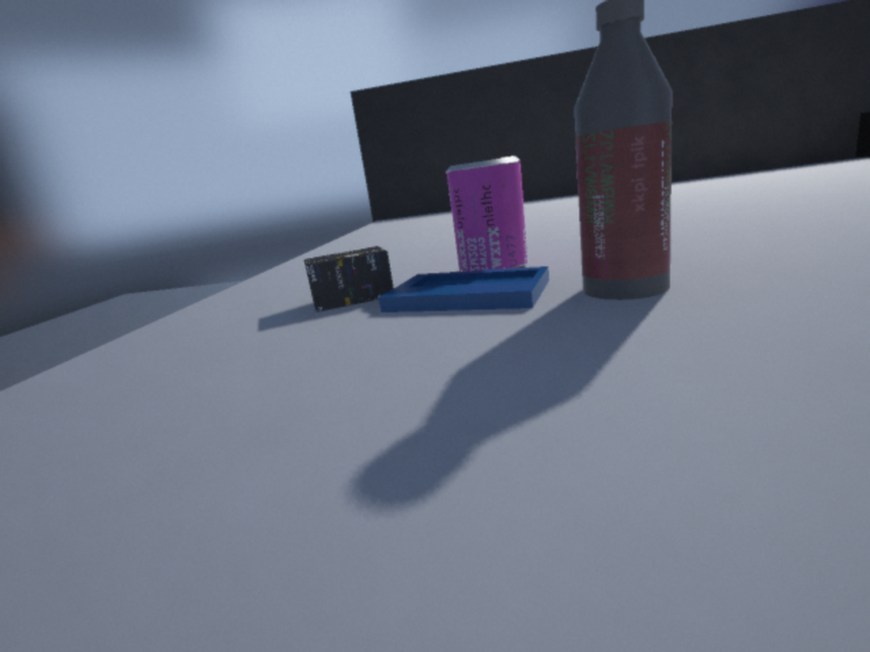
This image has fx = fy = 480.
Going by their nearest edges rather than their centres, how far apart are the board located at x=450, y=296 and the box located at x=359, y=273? 0.011 meters
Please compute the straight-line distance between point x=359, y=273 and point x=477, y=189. 0.138 meters
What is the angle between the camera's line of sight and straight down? 72 degrees
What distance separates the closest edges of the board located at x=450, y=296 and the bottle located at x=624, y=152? 0.032 meters
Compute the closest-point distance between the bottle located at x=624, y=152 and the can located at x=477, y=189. 0.100 meters
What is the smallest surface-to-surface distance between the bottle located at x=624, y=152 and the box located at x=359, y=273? 0.172 meters
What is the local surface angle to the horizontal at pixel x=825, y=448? 0 degrees
